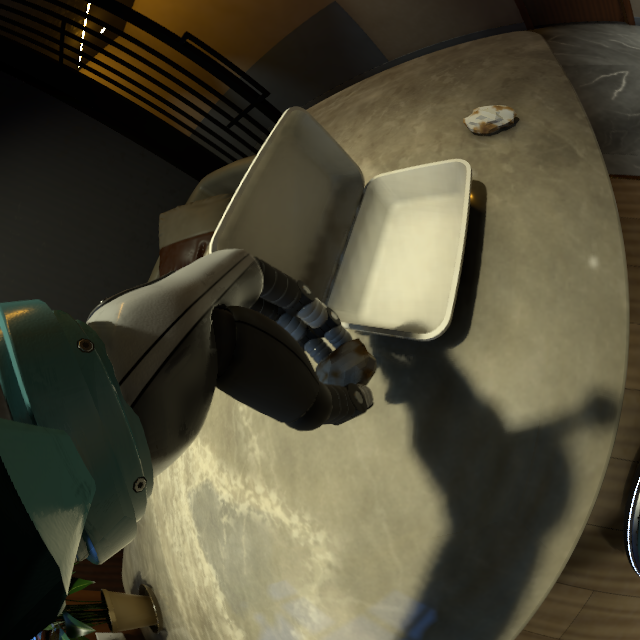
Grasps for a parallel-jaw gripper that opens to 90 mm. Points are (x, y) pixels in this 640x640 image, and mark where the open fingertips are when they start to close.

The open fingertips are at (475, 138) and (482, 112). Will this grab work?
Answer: Yes

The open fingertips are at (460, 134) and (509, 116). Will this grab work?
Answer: No

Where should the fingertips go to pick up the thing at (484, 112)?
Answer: [[466, 134], [517, 111]]

